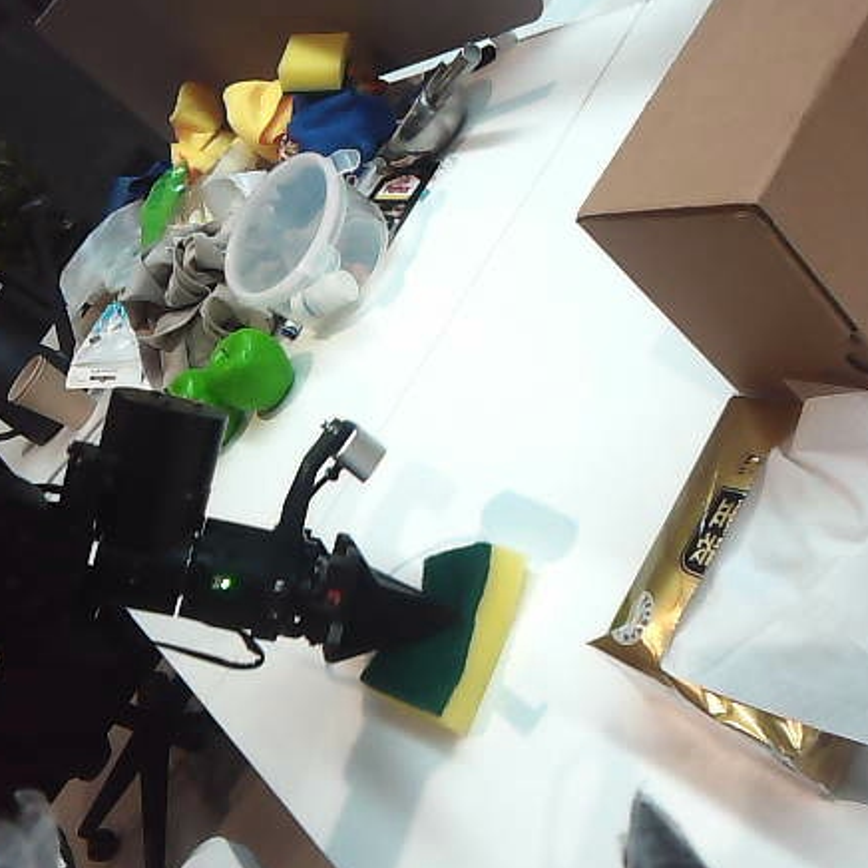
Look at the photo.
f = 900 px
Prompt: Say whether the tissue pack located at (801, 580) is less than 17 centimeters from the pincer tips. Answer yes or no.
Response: no

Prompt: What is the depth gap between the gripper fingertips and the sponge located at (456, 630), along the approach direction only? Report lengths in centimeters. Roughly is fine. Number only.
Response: 32

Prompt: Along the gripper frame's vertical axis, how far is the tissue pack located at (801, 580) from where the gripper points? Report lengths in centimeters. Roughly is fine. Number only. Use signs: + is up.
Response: -13

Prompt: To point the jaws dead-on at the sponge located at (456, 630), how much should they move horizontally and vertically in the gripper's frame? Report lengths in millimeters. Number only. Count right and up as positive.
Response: (+16, -269)

